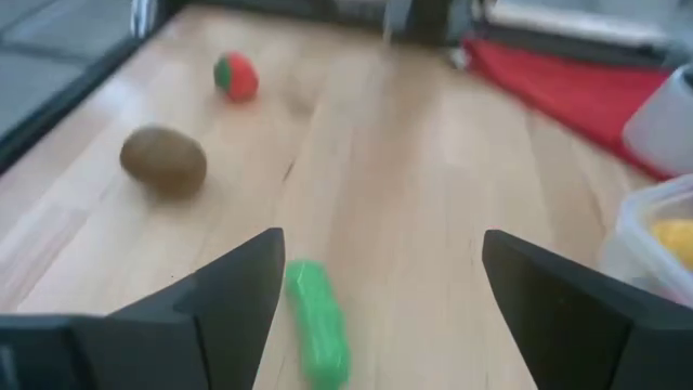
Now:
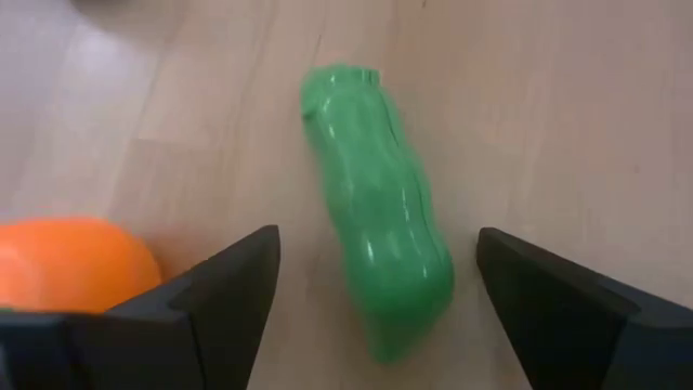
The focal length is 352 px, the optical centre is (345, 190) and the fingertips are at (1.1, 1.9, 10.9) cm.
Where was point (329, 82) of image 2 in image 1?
[301, 267]
